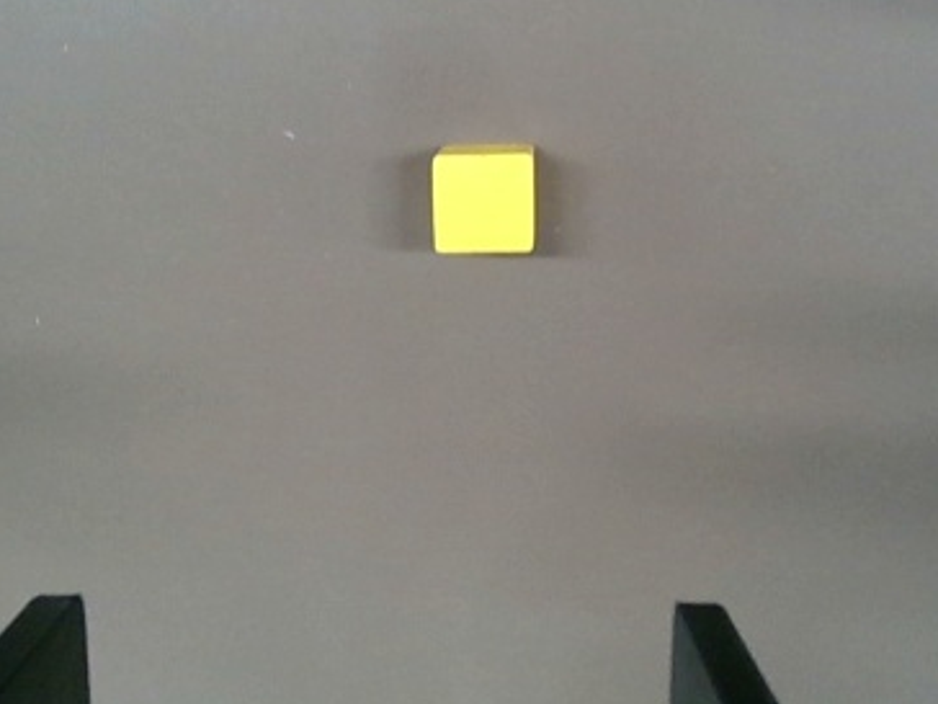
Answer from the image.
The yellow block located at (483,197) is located 34.0cm from the end effector's fingertips.
